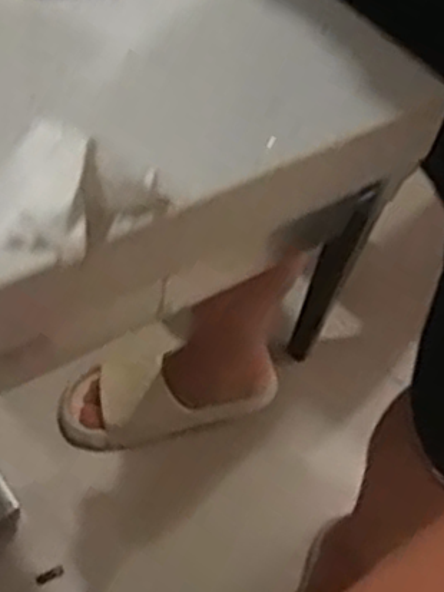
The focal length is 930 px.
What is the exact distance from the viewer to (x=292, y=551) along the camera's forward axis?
1.142 meters

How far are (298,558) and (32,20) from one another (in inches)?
32.56

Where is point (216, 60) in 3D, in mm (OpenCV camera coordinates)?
(-2, -118, 457)

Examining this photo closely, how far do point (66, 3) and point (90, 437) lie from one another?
739mm

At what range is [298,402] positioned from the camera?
1.266 metres

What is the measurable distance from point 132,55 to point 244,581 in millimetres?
792

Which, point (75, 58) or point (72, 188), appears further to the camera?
point (75, 58)

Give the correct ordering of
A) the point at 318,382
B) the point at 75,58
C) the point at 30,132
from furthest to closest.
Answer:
the point at 318,382 → the point at 75,58 → the point at 30,132

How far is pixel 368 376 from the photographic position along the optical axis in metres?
1.305

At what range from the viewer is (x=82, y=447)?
1.126 m

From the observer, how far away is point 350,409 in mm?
1285

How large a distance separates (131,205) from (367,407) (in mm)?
953

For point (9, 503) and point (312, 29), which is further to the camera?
point (9, 503)

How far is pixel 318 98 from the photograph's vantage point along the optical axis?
0.443 metres

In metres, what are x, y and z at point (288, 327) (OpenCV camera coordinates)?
(0.086, 0.039, 1.234)

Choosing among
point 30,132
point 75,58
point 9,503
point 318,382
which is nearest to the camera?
point 30,132

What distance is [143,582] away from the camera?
108.4 cm

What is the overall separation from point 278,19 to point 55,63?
0.125 meters

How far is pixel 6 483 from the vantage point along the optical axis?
3.520 feet

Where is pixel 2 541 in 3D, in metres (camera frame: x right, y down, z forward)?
(-0.247, 0.272, 1.055)

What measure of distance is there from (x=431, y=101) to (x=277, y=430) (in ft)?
2.654

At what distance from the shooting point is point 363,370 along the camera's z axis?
1310mm
